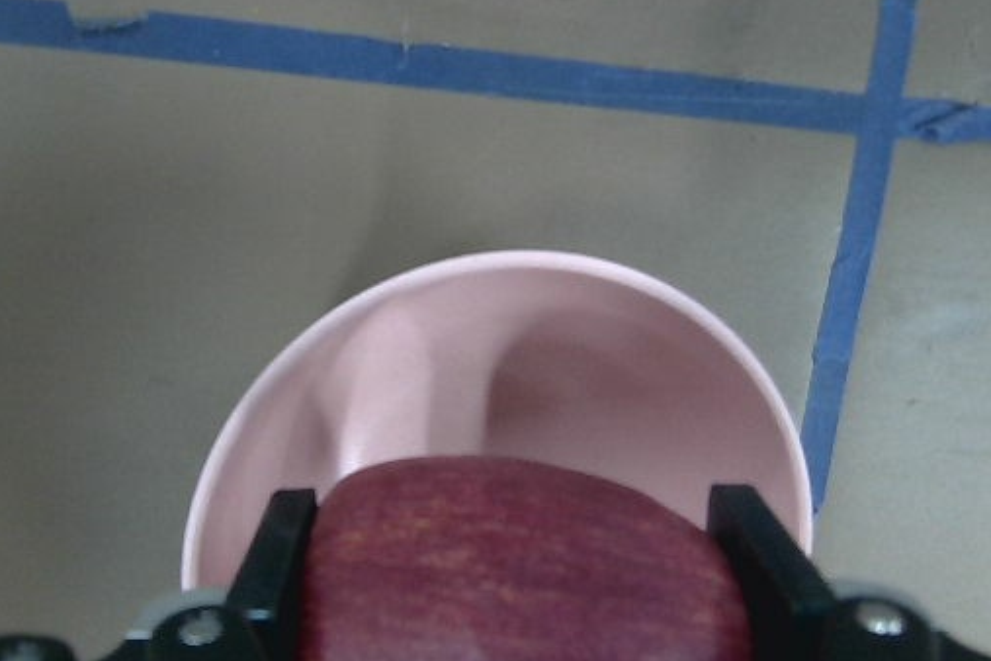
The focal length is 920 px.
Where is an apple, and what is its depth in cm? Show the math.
Location: (518, 622)
Edge pixels: (303, 621), (747, 621)
Size in the image = 747 - 303 = 444 px
Real size ≈ 6.3 cm
Distance = focal length · real size / size in the image = 920 · 6.3 / 444 = 13.1 cm
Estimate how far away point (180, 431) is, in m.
0.21
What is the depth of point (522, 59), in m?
0.21
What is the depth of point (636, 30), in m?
0.21
